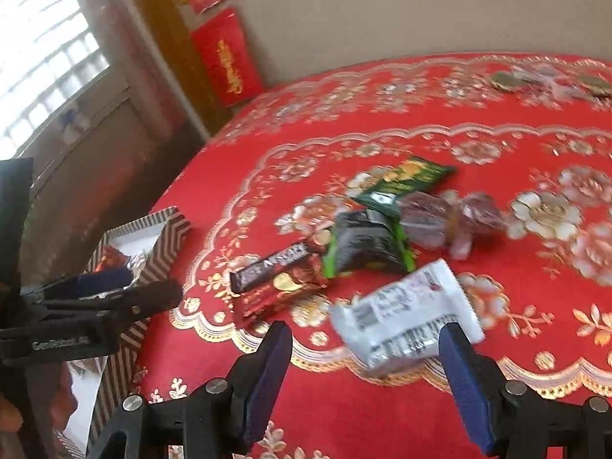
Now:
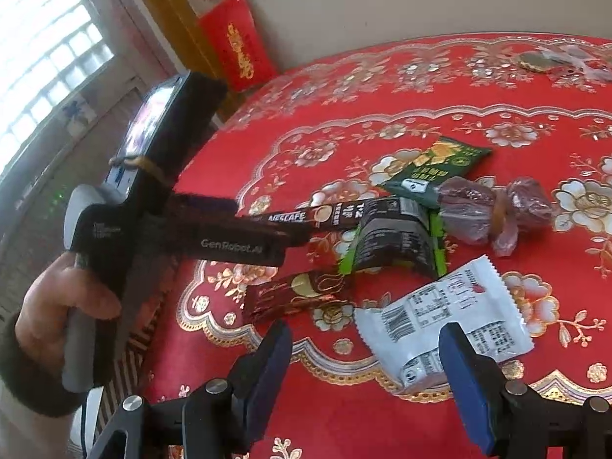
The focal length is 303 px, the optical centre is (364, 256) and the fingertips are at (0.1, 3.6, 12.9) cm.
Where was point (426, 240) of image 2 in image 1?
[395, 246]
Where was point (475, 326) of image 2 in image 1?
[430, 318]
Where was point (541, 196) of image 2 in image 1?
[493, 208]
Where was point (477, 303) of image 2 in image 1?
[434, 300]
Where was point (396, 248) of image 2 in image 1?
[370, 253]
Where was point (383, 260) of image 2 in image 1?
[358, 264]
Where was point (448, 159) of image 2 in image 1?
[415, 176]
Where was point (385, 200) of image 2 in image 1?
[357, 212]
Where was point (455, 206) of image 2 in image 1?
[414, 217]
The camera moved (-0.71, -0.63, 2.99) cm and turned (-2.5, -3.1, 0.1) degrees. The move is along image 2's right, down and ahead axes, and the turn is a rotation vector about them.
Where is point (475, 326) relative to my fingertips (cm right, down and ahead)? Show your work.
In image 1: (430, 318)
Lens distortion: too large to triangulate
Estimated depth ≈ 14.2 cm
Right of the camera ≈ 5.5 cm
Down from the camera ≈ 3.5 cm
From the fingertips = (right, down, depth) − fingertips = (5.5, 3.5, 14.2) − (0.1, 3.6, 12.9) = (5.4, -0.1, 1.3) cm
Between the fingers? no
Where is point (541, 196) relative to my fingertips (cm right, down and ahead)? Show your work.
In image 1: (493, 208)
Lens distortion: too large to triangulate
Estimated depth ≈ 14.6 cm
Right of the camera ≈ 9.9 cm
Down from the camera ≈ -3.3 cm
From the fingertips = (right, down, depth) − fingertips = (9.9, -3.3, 14.6) − (0.1, 3.6, 12.9) = (9.8, -6.9, 1.7) cm
Between the fingers? no
